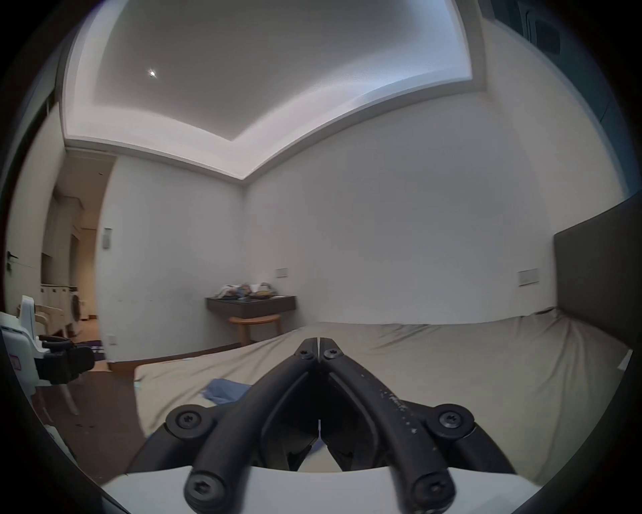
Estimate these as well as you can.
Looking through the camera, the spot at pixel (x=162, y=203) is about 1661 mm away.
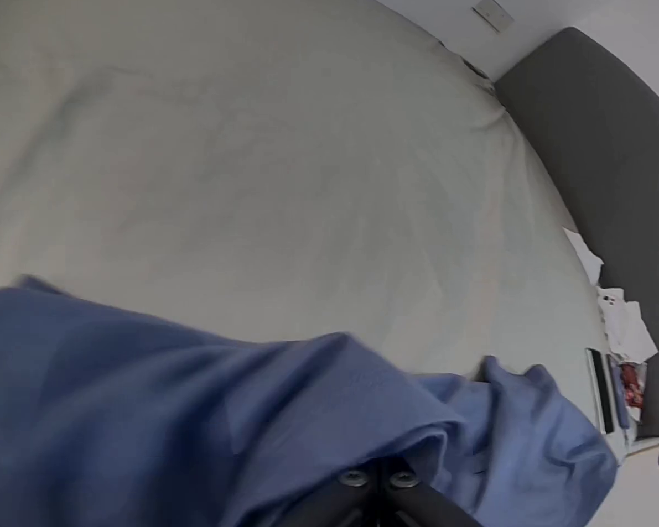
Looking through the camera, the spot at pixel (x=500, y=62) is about 1101 mm away.
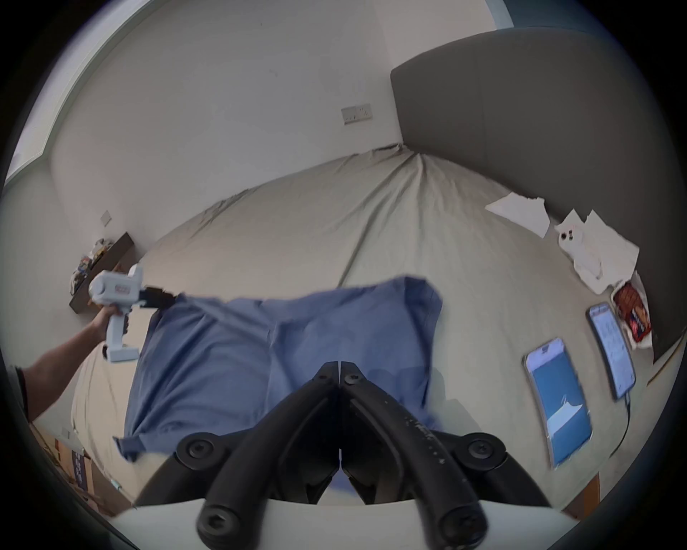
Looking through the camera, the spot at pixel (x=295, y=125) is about 953 mm away.
